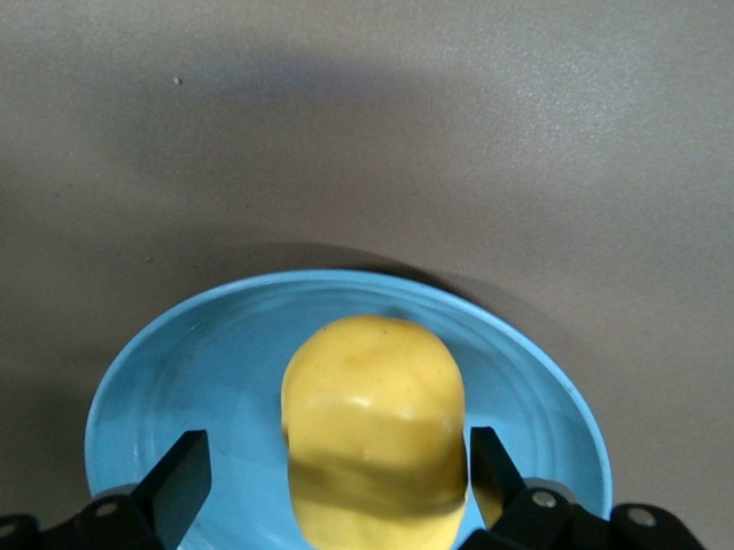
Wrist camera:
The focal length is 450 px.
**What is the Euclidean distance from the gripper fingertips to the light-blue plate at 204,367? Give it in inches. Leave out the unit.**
2.3

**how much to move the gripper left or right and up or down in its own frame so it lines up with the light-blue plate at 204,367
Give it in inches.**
left: 2.0, up: 1.0

